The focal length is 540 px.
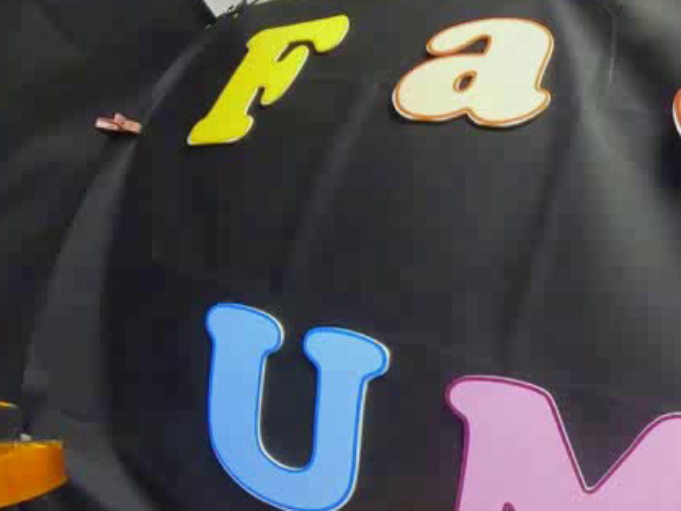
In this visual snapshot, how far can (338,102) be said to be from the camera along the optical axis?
79.6 cm

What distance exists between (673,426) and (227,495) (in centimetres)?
65.0

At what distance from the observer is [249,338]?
73.1 cm

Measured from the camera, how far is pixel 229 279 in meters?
0.781

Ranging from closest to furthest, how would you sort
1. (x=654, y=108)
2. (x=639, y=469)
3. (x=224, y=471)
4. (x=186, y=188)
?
(x=639, y=469), (x=654, y=108), (x=224, y=471), (x=186, y=188)

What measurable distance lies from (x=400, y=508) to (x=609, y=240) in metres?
0.442

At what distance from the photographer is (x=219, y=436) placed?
2.403 ft

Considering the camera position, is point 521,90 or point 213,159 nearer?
point 521,90

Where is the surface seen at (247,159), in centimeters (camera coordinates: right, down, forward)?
(-16.1, -16.9, 82.4)

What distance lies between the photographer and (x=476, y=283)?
0.584m

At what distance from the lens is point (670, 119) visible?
529 mm

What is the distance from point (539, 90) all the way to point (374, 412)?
511mm

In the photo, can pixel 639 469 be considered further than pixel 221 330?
No

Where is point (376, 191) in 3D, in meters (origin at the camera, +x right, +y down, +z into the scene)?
(0.044, -0.094, 0.699)

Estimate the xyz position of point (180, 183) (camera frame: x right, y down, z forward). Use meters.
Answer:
(-0.287, -0.137, 0.863)

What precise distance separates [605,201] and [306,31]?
67.5 centimetres

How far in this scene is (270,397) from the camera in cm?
69.8

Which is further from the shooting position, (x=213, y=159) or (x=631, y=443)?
(x=213, y=159)

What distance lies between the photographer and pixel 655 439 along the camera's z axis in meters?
0.430

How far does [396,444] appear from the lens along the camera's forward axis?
58.7cm

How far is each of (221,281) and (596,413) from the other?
22.20 inches

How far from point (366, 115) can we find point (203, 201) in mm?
290

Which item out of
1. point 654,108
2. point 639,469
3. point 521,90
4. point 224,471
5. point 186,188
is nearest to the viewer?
point 639,469
